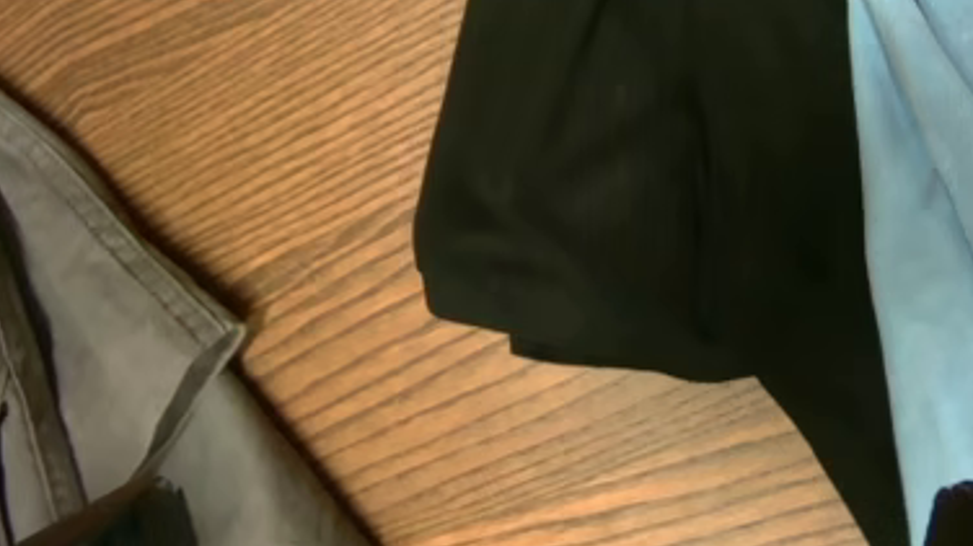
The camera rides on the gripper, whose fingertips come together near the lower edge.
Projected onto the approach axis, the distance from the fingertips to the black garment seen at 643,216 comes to 16 cm.
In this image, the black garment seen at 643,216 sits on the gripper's right.
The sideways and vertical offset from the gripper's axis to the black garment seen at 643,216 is 3 cm right and 4 cm down.
